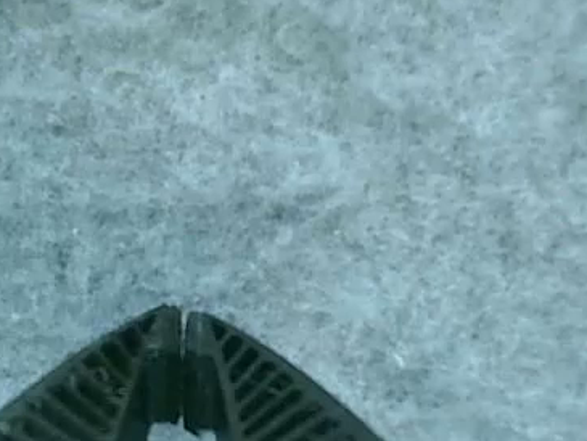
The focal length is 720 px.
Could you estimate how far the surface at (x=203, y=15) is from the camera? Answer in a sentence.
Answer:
The photo places the surface at (x=203, y=15) at a depth of 146 mm.
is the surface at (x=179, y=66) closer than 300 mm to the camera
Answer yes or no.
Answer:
yes
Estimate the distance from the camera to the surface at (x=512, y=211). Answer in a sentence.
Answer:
Relative to the camera, the surface at (x=512, y=211) sits at a depth of 141 mm.
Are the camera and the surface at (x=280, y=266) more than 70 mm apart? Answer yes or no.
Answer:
yes
